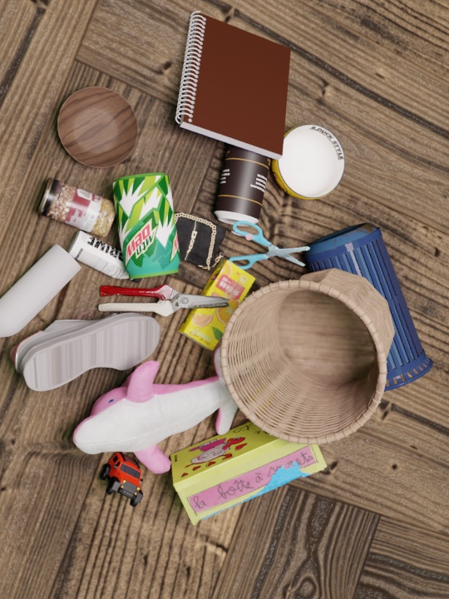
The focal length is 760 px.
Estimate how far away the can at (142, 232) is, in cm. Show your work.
Edges: (139, 174), (152, 277)
Actual size ≈ 15.0 cm
Size in pixels = √((152 - 139)² + (277 - 174)²) = 104 px
Distance = focal length × actual size / size in pixels = 760 × 15.0 / 104 = 109.6 cm
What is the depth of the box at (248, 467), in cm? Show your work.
Edges: (181, 502), (316, 445)
Actual size ≈ 22.2 cm
Size in pixels = √((316 - 181)² + (502 - 445)²) = 147 px
Distance = focal length × actual size / size in pixels = 760 × 22.2 / 147 = 114.8 cm
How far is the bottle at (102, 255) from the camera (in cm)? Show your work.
Edges: (69, 246), (129, 276)
Actual size ≈ 10.0 cm
Size in pixels = √((129 - 69)² + (276 - 246)²) = 67 px
Distance = focal length × actual size / size in pixels = 760 × 10.0 / 67 = 113.4 cm
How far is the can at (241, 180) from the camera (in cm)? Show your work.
Edges: (246, 149), (230, 224)
Actual size ≈ 11.8 cm
Size in pixels = √((246 - 230)² + (224 - 149)²) = 77 px
Distance = focal length × actual size / size in pixels = 760 × 11.8 / 77 = 116.5 cm
